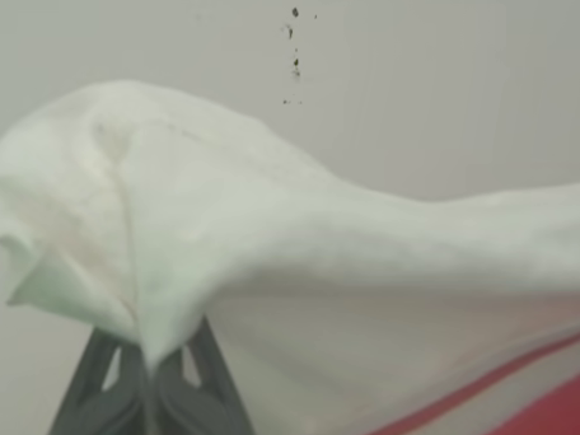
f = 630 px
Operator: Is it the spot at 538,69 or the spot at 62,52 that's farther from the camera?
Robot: the spot at 538,69
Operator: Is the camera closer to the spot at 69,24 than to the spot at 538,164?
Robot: yes
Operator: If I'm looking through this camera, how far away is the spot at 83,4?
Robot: roughly 340 mm
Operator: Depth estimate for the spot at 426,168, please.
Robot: roughly 391 mm
